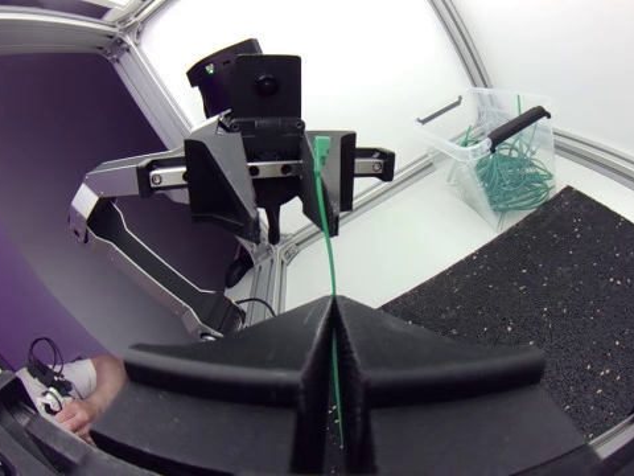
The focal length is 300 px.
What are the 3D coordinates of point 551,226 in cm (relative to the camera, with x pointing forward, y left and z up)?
(34.8, -34.8, 1.2)

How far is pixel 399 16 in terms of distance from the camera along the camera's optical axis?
0.564 m

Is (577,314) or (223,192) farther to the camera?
(577,314)

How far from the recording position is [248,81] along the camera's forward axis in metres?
0.169

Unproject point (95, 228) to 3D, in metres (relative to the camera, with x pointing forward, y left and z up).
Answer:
(0.338, 0.311, 0.009)

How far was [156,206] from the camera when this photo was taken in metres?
1.665

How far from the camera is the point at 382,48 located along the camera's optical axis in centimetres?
60.6

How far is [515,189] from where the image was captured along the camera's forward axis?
1.308 feet

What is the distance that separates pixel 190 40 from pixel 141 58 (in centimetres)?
13.2

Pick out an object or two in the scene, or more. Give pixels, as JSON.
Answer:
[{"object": "strip", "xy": [332, 263]}, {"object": "transparent bin", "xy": [497, 146]}]

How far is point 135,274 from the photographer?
0.378 metres

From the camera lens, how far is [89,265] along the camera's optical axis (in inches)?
45.43

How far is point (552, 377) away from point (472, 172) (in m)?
0.290

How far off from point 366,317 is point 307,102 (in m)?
0.685

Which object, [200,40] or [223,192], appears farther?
[200,40]

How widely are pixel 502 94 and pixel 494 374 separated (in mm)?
560

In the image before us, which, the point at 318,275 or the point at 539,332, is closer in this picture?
the point at 539,332

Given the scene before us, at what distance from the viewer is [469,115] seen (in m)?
0.599
